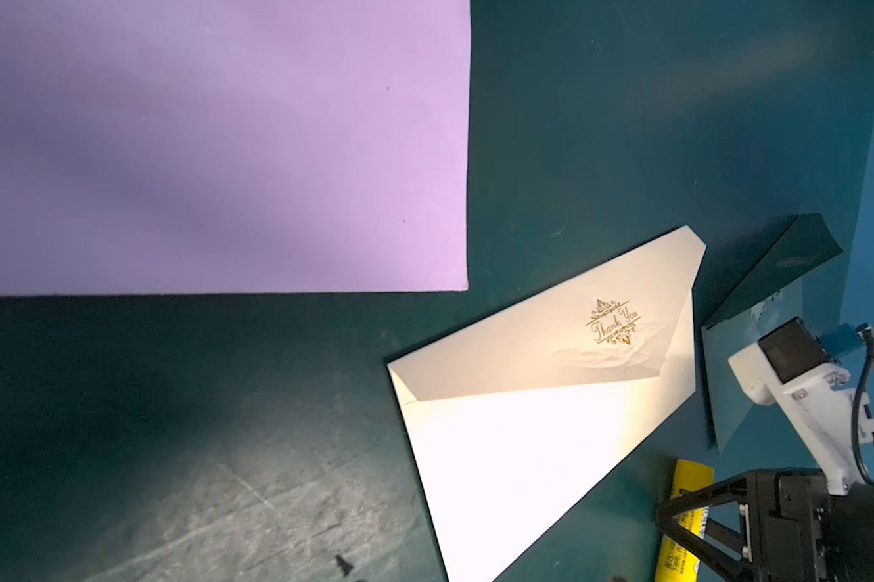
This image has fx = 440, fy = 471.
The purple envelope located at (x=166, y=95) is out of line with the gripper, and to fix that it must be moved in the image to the right.
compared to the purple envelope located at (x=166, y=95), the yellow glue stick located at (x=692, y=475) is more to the right in this shot.
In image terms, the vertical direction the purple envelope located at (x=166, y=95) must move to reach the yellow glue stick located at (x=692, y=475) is down.
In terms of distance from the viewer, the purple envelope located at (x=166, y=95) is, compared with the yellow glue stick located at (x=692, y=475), closer.
